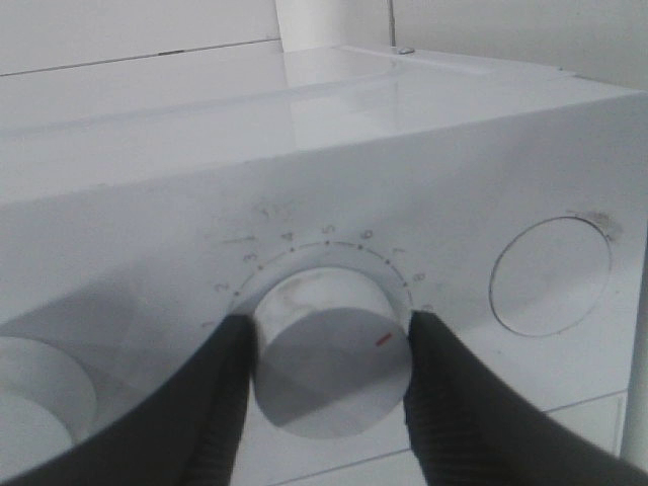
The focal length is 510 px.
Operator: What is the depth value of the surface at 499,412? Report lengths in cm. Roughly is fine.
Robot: The depth is 8cm.
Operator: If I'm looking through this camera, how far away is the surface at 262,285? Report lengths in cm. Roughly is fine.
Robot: I'd estimate 12cm.
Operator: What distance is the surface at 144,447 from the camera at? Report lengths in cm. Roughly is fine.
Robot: Looks like 7cm.
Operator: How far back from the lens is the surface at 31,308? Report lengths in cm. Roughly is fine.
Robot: About 11cm from the camera.
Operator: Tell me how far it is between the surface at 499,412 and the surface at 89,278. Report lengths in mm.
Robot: 87mm
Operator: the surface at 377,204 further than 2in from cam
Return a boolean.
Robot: True
